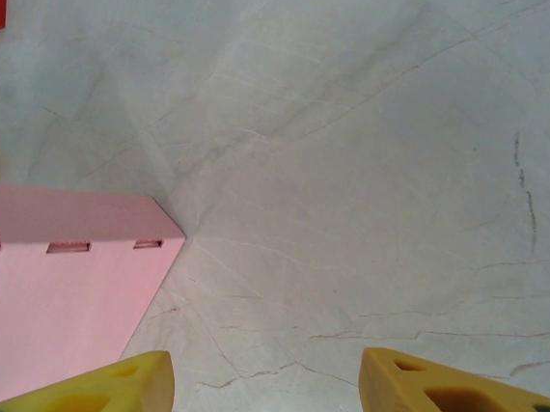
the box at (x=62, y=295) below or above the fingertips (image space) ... above
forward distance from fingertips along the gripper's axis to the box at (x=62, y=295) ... 77 millimetres
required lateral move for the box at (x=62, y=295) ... left
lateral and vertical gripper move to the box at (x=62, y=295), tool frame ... 94 millimetres to the left, 34 millimetres down
